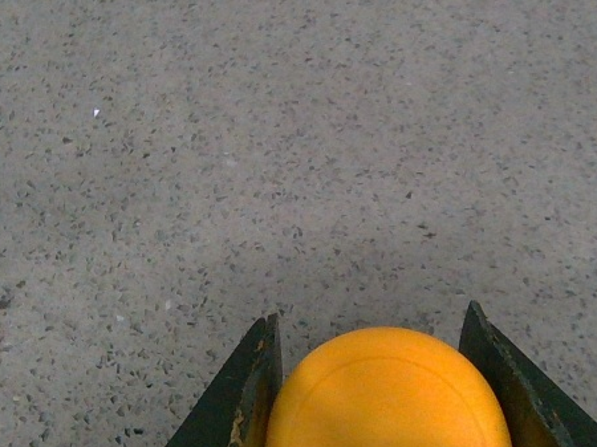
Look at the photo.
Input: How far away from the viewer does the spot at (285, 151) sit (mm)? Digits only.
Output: 204
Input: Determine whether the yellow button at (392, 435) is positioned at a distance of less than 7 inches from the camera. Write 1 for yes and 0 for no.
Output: 1
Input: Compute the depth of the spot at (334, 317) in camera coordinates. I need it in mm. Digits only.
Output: 174
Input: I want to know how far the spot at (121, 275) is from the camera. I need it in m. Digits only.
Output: 0.177
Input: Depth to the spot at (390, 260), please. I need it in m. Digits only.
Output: 0.185
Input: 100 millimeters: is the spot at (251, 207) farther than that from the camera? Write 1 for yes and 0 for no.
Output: 1
